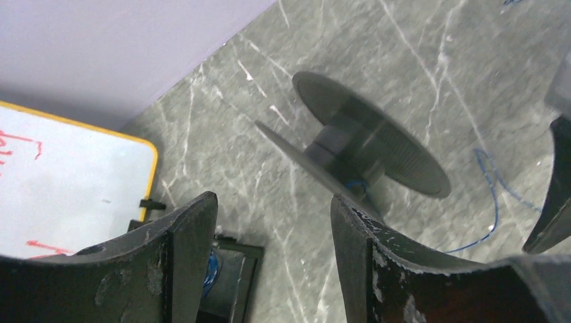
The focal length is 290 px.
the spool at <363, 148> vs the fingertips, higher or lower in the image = higher
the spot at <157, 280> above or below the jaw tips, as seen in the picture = below
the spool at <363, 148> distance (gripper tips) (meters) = 0.170
